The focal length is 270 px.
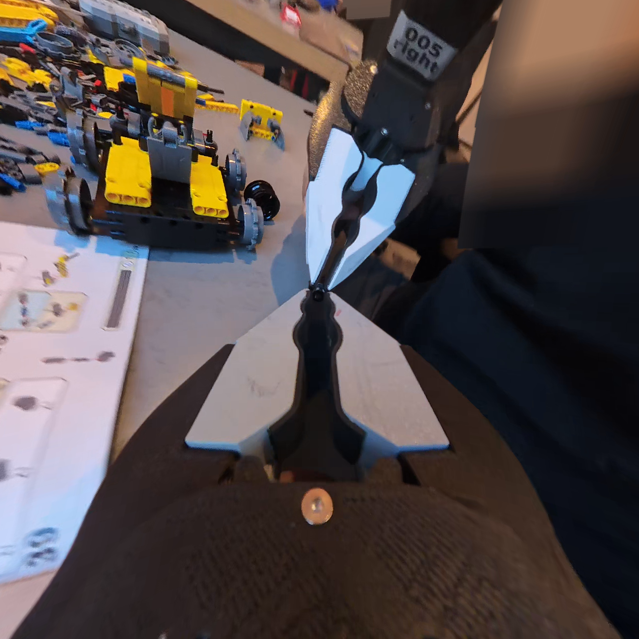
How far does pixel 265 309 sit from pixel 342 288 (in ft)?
0.639

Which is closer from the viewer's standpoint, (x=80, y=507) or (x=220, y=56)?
(x=80, y=507)

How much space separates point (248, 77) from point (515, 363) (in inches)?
26.41

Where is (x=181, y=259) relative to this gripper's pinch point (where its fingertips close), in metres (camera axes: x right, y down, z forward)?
(-0.103, -0.030, 0.049)

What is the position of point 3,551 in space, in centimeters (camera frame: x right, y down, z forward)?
(-10.5, 7.7, 8.9)

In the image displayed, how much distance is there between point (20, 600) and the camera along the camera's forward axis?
0.279ft

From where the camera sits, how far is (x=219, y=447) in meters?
0.064

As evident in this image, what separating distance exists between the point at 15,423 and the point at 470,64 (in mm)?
1532

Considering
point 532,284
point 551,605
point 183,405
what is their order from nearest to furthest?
point 551,605 → point 183,405 → point 532,284

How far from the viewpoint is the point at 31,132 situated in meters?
0.220

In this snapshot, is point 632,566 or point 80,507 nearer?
point 80,507

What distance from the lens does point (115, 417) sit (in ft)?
0.395

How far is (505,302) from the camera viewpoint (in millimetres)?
226

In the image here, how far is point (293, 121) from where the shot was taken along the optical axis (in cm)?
47.3

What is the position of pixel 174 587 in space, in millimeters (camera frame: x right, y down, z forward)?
(-22, 41, 41)

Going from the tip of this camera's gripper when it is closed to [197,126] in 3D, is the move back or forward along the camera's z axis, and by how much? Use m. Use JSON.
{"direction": "forward", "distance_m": 0.179}

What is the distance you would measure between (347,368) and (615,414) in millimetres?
183

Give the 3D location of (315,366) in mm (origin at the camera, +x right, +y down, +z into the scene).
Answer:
(-3, 36, 205)

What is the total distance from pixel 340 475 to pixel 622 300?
20.5 cm

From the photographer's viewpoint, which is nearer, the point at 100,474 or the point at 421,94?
the point at 100,474

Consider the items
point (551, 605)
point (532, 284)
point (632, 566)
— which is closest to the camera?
point (551, 605)

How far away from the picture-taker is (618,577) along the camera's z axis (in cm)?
16.1

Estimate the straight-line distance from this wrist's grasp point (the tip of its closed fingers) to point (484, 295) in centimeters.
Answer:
17.5

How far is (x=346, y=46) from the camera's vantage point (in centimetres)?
68.8

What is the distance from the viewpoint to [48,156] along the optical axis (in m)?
0.202

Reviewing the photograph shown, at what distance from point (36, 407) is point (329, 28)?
960 mm

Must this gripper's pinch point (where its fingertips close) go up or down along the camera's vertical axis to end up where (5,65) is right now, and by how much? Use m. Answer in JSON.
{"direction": "up", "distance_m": 0.229}
